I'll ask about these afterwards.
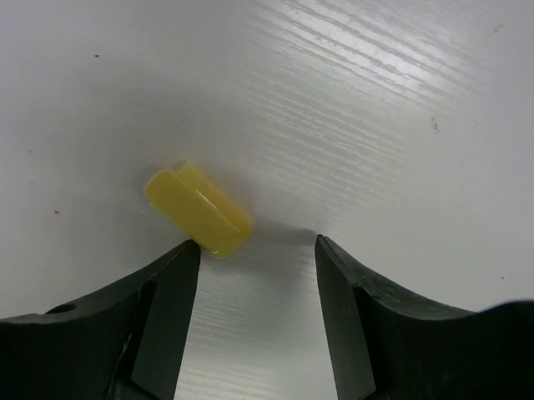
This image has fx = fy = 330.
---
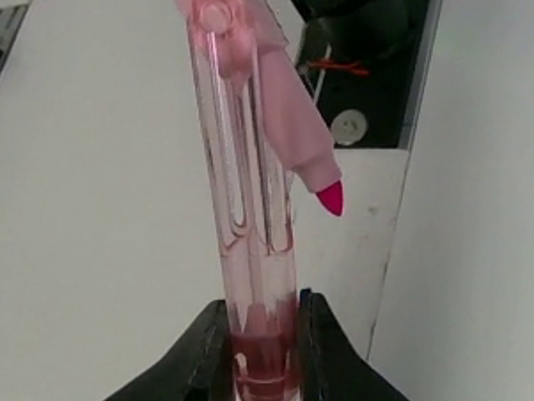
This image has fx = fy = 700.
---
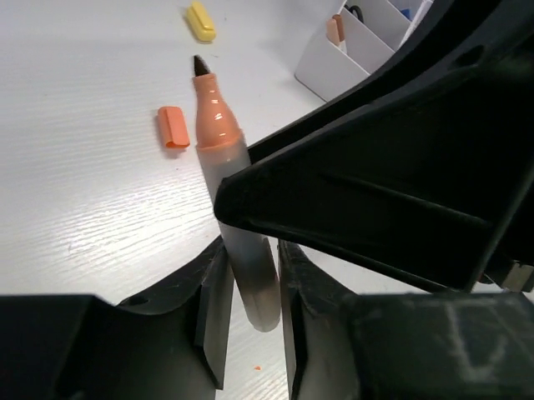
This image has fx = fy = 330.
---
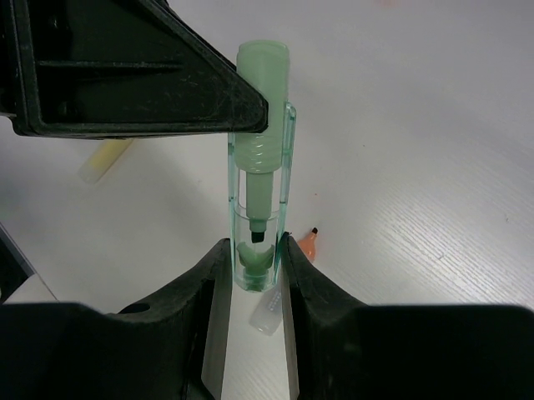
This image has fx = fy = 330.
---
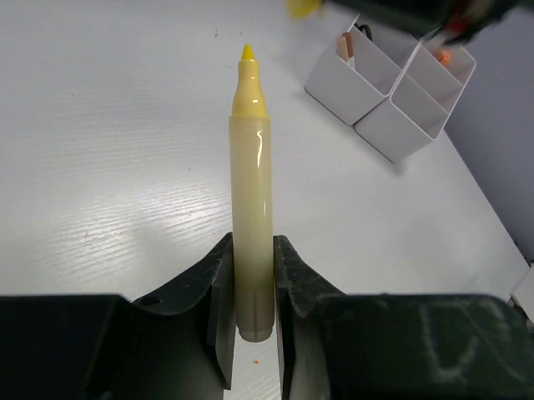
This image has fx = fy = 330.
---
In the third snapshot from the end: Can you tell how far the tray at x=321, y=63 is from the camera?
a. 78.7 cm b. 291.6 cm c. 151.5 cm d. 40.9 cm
d
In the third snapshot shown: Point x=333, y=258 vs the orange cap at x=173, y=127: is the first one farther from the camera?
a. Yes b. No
a
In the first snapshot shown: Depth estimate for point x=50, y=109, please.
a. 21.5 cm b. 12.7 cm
b
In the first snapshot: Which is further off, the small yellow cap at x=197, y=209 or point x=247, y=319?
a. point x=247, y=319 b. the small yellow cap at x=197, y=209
a
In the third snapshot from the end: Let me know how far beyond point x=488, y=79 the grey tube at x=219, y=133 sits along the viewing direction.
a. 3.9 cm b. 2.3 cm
b
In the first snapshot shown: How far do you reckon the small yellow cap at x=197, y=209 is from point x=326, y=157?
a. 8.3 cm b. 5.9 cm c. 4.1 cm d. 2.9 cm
b
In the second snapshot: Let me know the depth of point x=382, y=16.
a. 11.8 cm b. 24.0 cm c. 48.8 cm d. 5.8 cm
c
